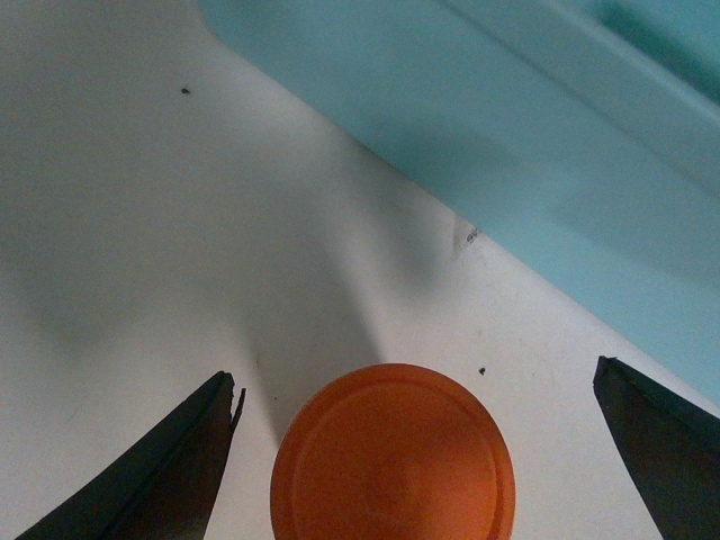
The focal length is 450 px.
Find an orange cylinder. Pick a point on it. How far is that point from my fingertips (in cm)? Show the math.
Where the fingertips would meet: pixel (395, 376), depth ~ 10.0 cm
Orange cylinder: pixel (393, 461), depth ~ 8.4 cm
Forward = object depth - fingertip depth = 8.4 - 10.0 = -1.6 cm
Right of the fingertips ~ -0.2 cm
Down from the fingertips ~ 1.3 cm
Total distance = sqrt(forward**2 + right**2 + down**2) = sqrt((-1.6)**2 + (-0.2)**2 + 1.3**2) = 2.1 cm
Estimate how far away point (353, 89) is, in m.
0.155
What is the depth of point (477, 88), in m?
0.116
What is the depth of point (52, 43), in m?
0.186
